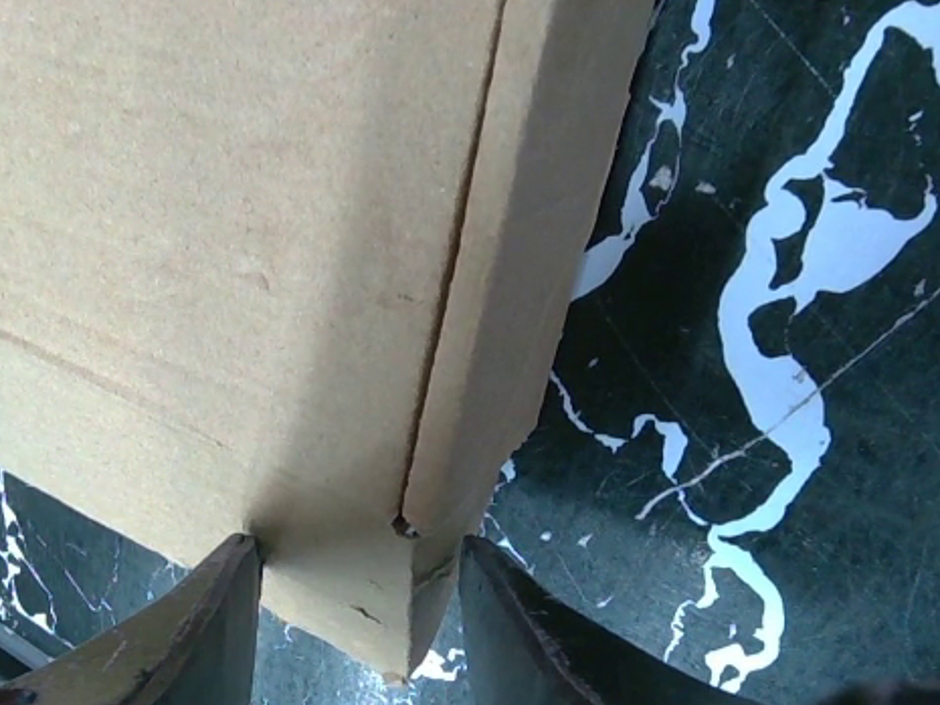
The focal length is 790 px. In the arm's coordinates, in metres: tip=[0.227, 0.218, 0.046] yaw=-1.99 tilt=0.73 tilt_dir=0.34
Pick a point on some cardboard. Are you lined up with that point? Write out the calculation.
Cardboard: pixel (209, 243)
Where the gripper would land if lowered vertically: (362, 558)
Gap right in the image ≈ -0.013 m
Gap up in the image ≈ 0.059 m
Image right, in the arm's axes = (cos(yaw), sin(yaw)) = (cos(-1.99), sin(-1.99)) = (-0.407, -0.913)
Image up, in the arm's axes = (-sin(yaw), cos(yaw)) = (0.913, -0.407)
Move = gap right × image right + gap up × image up = -0.013 × (-0.407, -0.913) + 0.059 × (0.913, -0.407) = (0.059, -0.012) m
New position = tip + move = (0.227, 0.218) + (0.059, -0.012) = (0.286, 0.206) m
Length of the move = √(0.059² + (-0.012)²) = 0.060 m
Lined up (within 0.02 m)? 0.060 ≥ 0.02, so no
